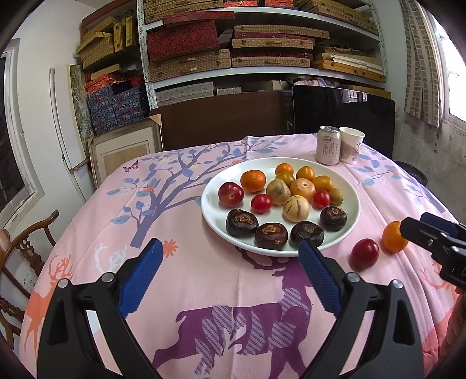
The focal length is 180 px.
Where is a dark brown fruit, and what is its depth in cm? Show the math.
Pixel: (271, 236)
Opposite edges: (254, 236), (287, 236)
Span in pixels = 287 − 254 = 33 px
Physical span ≈ 4.0 cm
Depth = focal length × physical span / span in pixels = 180 × 4.0 / 33 = 21.8 cm
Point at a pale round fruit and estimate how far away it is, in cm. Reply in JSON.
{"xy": [296, 208], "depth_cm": 23.5}
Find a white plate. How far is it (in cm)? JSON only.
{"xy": [214, 212], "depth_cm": 27.6}
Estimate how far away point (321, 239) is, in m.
0.190
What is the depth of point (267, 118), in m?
1.077
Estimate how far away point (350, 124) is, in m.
0.988
